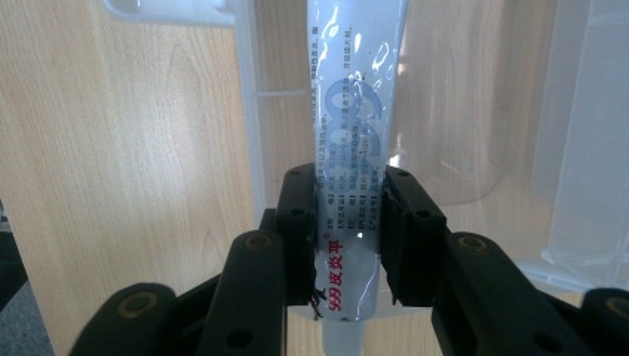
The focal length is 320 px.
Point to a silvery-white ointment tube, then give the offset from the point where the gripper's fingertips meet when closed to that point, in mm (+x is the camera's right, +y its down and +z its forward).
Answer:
[356,89], offset (2, -28, -33)

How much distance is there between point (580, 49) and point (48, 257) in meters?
0.41

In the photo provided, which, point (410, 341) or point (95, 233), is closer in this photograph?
point (95, 233)

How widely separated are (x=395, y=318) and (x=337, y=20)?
10.46 inches

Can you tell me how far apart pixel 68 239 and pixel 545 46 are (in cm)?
36.1

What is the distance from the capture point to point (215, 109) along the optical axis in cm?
21.0

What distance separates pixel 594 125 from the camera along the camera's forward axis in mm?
250

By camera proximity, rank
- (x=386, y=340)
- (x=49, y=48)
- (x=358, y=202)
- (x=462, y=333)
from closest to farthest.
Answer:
(x=462, y=333), (x=358, y=202), (x=49, y=48), (x=386, y=340)

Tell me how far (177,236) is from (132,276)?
0.05m

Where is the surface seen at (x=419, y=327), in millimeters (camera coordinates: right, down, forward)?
(93, 132, 284)

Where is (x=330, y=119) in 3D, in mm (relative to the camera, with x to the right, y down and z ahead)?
(4, -15, 82)

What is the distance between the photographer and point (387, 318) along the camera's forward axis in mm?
277

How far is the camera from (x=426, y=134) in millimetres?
234

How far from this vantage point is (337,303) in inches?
3.71

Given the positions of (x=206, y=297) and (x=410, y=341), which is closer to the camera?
(x=206, y=297)

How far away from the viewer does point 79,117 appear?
0.20m

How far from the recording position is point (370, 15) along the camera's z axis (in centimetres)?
7.4

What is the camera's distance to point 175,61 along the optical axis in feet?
0.65
